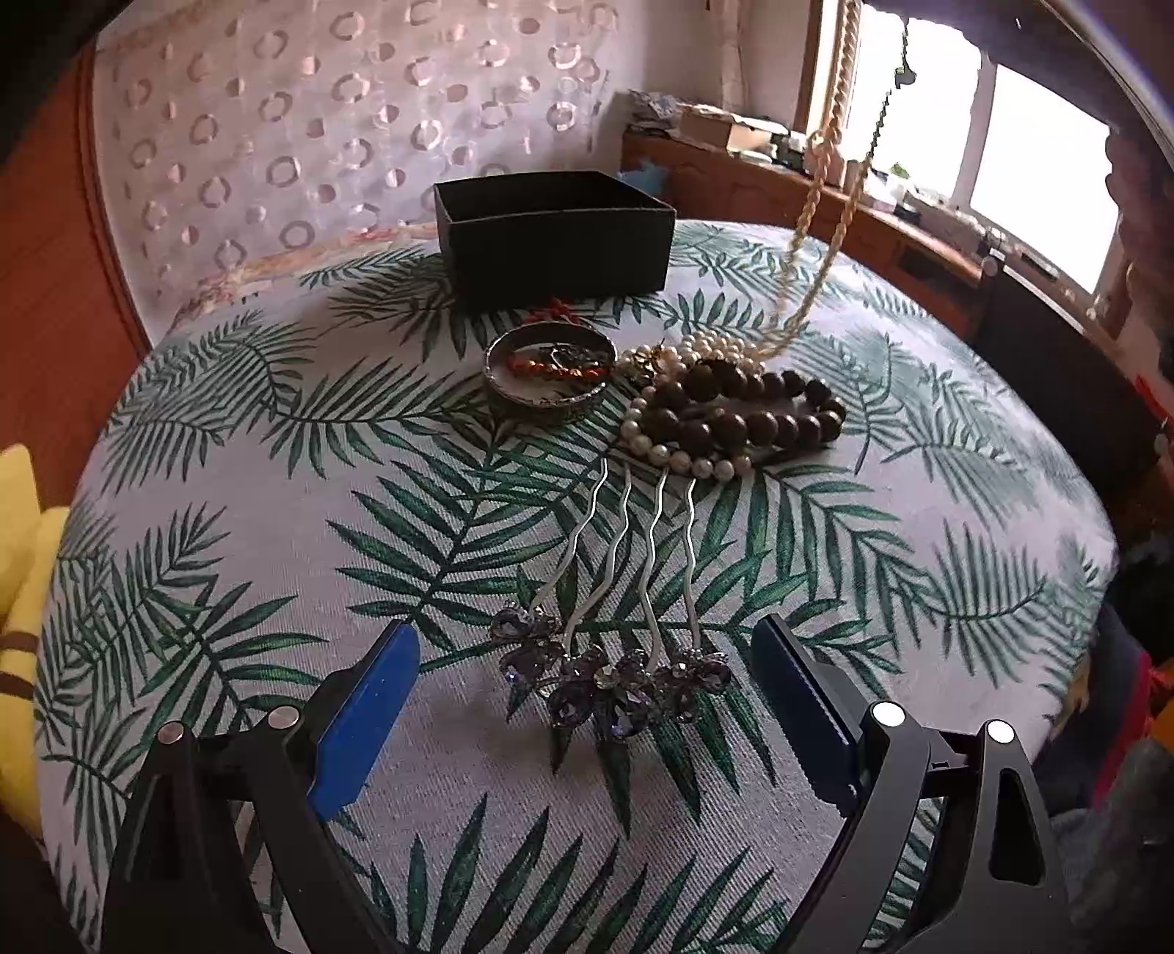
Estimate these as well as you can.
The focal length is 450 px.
> how wide the small round dish is?
A: 3.0 cm B: 5.5 cm
B: 5.5 cm
> how far between the small round dish @ (x=536, y=398) and the leaf-print bed cover @ (x=307, y=475)
A: 9.9 cm B: 5.3 cm
A: 9.9 cm
